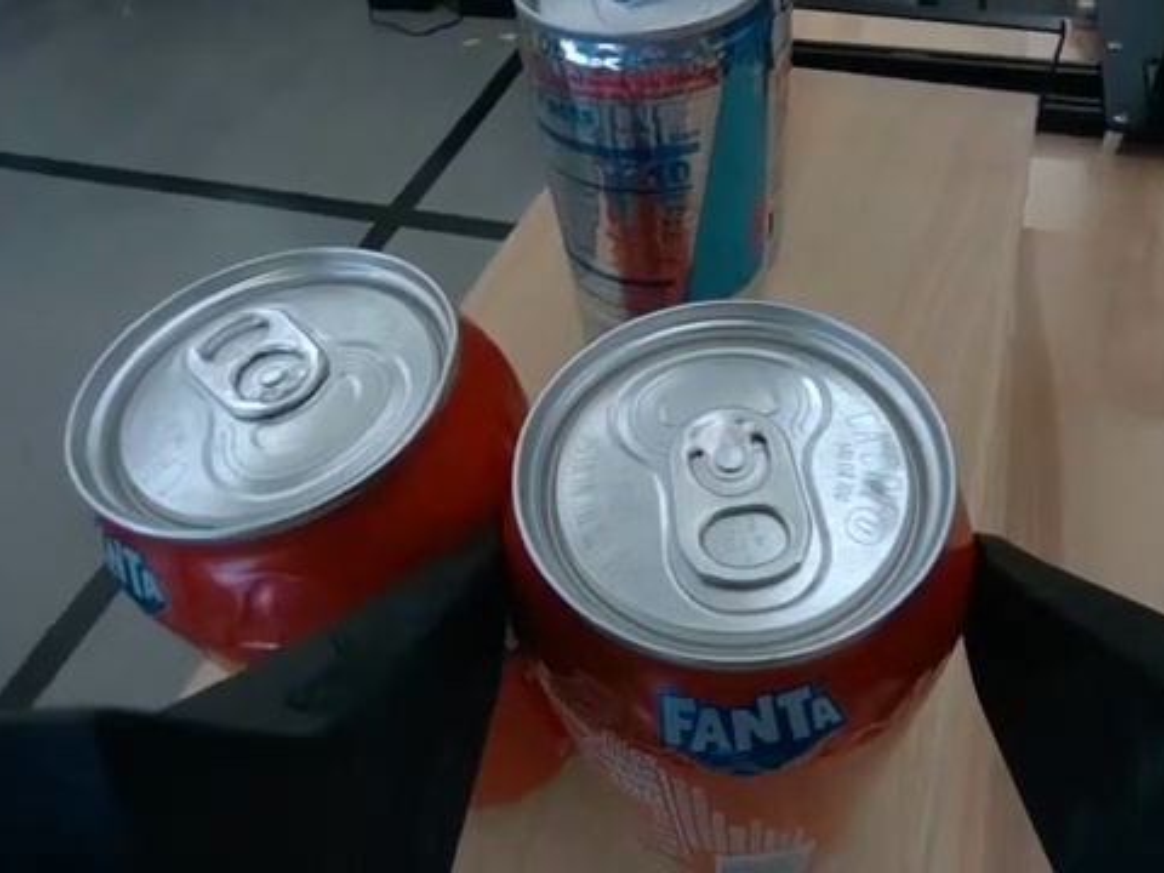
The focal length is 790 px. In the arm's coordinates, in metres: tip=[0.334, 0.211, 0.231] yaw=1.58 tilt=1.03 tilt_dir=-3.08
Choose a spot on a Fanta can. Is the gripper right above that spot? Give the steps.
Fanta can: pixel (735, 546)
Spot straight below the gripper: (754, 581)
Error right in the image ≈ -0.002 m
Error up in the image ≈ -0.007 m (measured parallel to the ground, though from here the point appears above the landing spot)
Image right, in the arm's axes = (cos(yaw), sin(yaw)) = (cos(1.58), sin(1.58)) = (-0.009, 1.000)
Image up, in the arm's axes = (-sin(yaw), cos(yaw)) = (-1.000, -0.009)
Move = error right × image right + error up × image up = -0.002 × (-0.009, 1.000) + (-0.007) × (-1.000, -0.009) = (0.007, -0.002) m
Goal = tip + move = (0.334, 0.211) + (0.007, -0.002) = (0.341, 0.209) m
Distance to move = √(0.007² + (-0.002)²) = 0.007 m
Lined up (within 0.02 m)? 0.007 < 0.02, so yes
